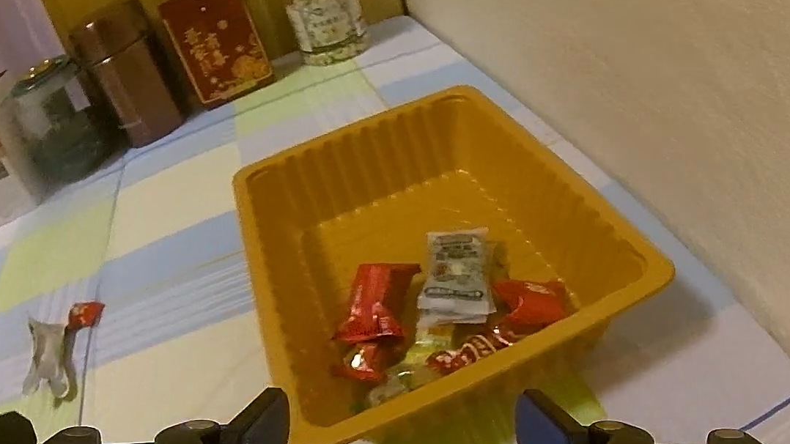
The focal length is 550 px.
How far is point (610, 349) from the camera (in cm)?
30.9
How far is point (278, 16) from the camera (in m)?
0.73
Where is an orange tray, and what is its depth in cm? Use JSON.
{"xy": [360, 193], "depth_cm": 45.5}
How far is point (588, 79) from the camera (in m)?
0.40
